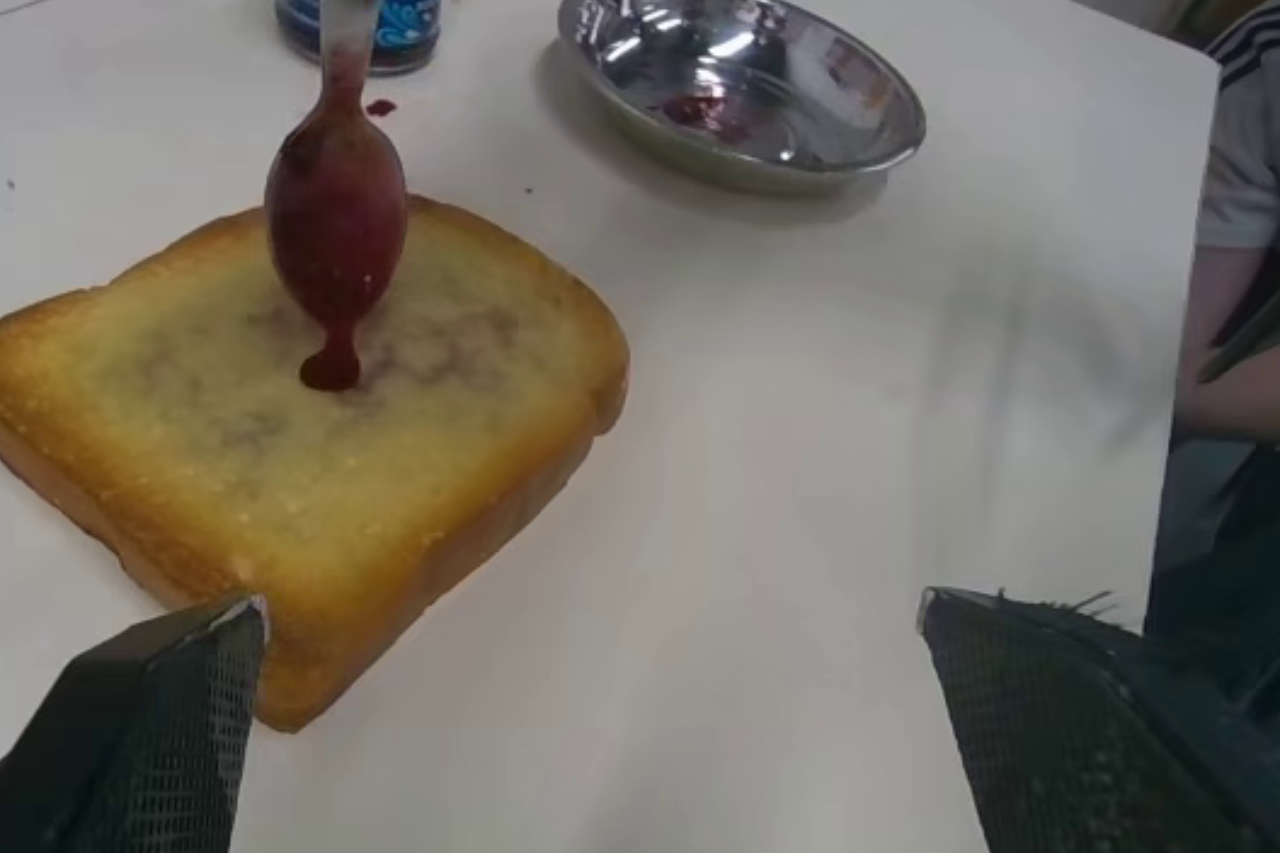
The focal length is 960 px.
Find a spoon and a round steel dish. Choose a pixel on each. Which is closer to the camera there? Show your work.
Spoon: pixel (338, 192), depth ≈ 17.3 cm
Round steel dish: pixel (735, 73), depth ≈ 39.6 cm
Compare the depths: 17.3 < 39.6
Closer to the camera: spoon
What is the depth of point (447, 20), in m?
0.378
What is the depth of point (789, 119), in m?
0.378
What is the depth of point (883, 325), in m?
0.308
